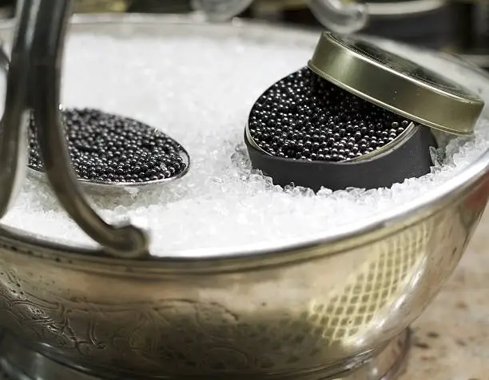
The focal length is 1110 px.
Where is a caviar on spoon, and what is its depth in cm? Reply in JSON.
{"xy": [114, 150], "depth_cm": 54.7}
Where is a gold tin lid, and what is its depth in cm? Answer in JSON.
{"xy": [396, 83], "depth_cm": 49.8}
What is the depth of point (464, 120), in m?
0.513
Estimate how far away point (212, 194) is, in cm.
50.1
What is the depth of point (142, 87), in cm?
66.1
